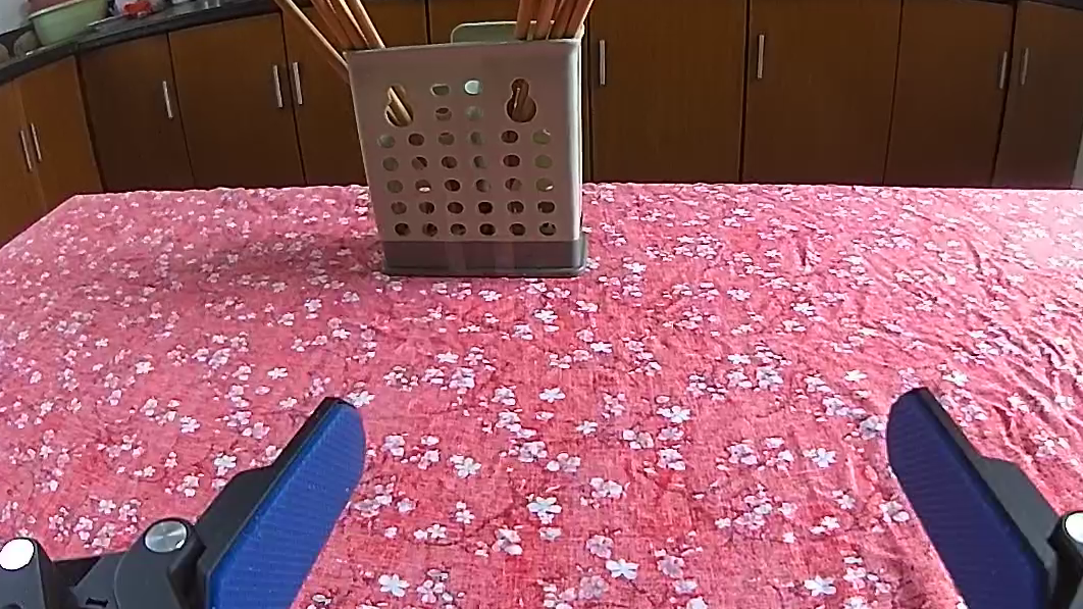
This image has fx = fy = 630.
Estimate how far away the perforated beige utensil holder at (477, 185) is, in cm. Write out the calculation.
True span ≈ 15.3 cm
Edge pixels: (463, 25), (469, 273)
Apparent span = √((469 - 463)² + (273 - 25)²) = 248 px
Depth = focal length · true span / apparent span = 630 · 15.3 / 248 = 38.9 cm
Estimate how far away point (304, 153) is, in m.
1.461
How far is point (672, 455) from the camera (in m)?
0.245
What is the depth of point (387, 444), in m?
0.244
